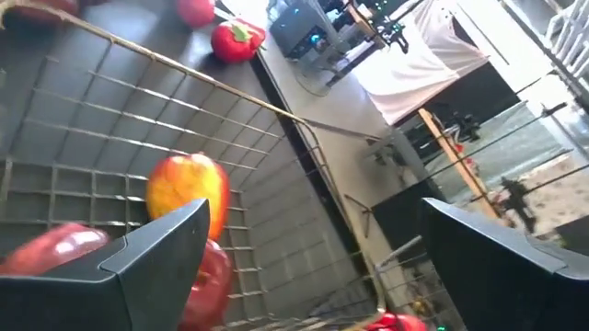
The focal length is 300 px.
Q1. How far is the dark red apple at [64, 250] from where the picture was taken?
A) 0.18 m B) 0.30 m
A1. A

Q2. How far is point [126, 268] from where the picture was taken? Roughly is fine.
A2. 0.06 m

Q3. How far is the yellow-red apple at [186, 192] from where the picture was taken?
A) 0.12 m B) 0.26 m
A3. B

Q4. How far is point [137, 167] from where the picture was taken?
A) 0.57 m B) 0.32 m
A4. B

